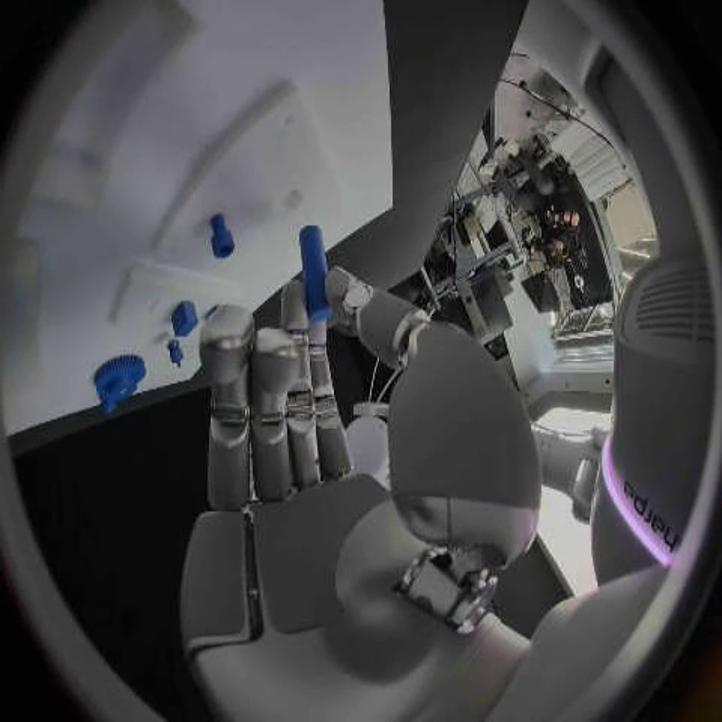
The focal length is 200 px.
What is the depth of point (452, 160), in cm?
15.9
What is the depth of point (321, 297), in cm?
11.8
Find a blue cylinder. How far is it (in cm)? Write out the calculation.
Pixel: (312, 241)
Opposite edges: (310, 225), (320, 320)
Size in the image = sqrt((320 - 310)**2 + (320 - 225)**2) = 96 px
Actual size ~ 5.5 cm
Depth = focal length * actual size / size in the image = 200 * 5.5 / 96 = 11.5 cm
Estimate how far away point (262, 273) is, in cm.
18.4
